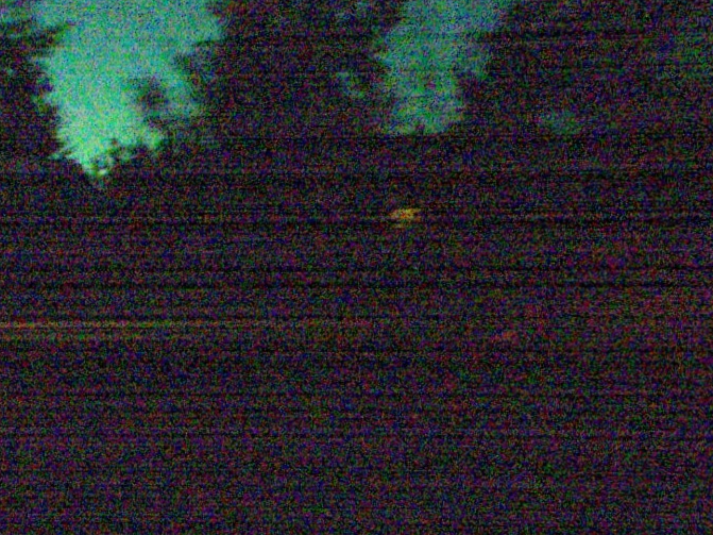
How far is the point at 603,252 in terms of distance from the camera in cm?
1734

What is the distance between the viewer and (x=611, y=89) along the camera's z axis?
17590 millimetres

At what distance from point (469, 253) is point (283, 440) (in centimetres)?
633

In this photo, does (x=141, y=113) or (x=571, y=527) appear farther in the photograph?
(x=141, y=113)

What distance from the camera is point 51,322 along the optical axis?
1659cm

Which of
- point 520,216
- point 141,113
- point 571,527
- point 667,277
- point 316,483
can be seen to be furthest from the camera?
point 141,113

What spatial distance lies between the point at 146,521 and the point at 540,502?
13.4 feet

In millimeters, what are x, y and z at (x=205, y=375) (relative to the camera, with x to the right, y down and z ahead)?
(-2266, 1559, 15666)

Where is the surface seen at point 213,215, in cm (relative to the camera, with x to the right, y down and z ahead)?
(-296, -105, 2165)

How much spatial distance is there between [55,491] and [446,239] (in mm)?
9852

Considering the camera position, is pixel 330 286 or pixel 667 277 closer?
pixel 667 277

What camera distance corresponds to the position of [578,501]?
429 inches

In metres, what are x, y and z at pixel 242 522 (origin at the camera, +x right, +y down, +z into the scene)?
(-0.94, 2.05, 8.68)

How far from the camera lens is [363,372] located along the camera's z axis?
48.8ft

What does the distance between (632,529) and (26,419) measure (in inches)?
364

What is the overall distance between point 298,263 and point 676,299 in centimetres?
605

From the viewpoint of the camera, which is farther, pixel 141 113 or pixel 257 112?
pixel 141 113

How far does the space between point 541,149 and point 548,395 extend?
5.50 metres

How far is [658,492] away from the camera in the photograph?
11490 mm

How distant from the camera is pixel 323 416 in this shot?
14.2 meters

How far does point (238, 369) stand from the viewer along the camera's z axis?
618 inches

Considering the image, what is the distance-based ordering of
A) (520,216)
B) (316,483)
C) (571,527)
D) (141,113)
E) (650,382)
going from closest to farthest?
(571,527) → (316,483) → (650,382) → (520,216) → (141,113)

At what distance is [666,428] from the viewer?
1288 centimetres
